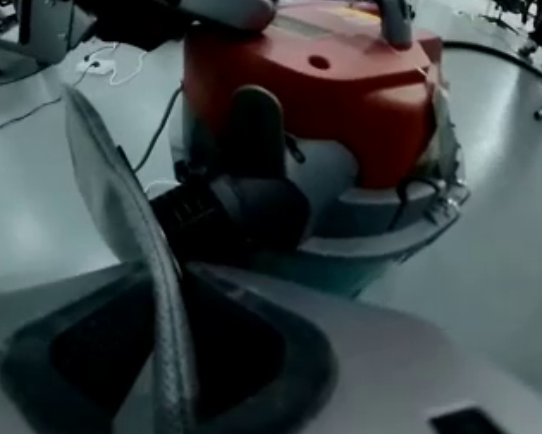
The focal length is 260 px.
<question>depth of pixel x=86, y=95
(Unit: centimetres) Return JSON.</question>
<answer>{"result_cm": 77.4}</answer>
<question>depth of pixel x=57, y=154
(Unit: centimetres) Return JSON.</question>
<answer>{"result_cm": 59.8}</answer>
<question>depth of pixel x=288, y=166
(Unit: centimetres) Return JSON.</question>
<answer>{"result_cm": 15.9}</answer>
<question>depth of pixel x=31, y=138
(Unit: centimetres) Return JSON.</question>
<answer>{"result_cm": 61.1}</answer>
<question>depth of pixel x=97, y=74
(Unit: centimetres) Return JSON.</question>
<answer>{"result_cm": 85.9}</answer>
